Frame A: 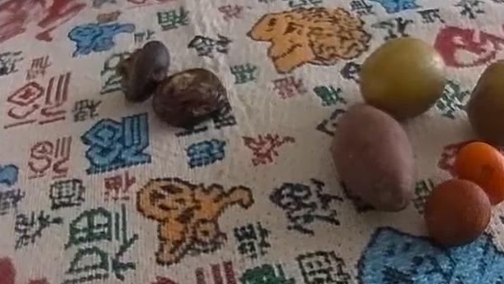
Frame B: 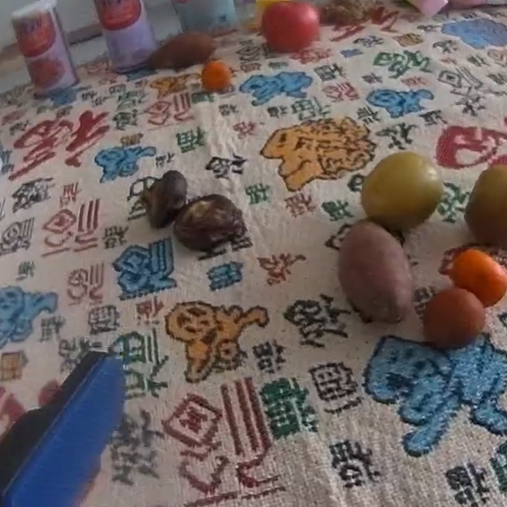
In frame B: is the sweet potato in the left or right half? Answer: Right
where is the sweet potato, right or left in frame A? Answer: Right
